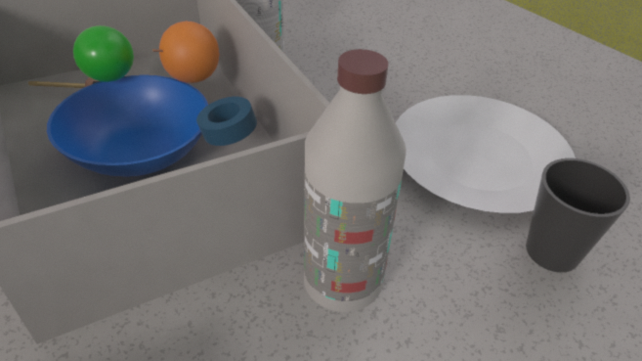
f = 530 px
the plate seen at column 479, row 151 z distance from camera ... 0.586 m
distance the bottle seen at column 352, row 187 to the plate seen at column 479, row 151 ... 0.295 m
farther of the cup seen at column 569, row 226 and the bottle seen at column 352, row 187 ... the cup
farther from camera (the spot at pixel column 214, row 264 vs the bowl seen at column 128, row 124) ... the bowl seen at column 128, row 124
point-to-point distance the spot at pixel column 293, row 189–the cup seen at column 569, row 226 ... 0.226 m
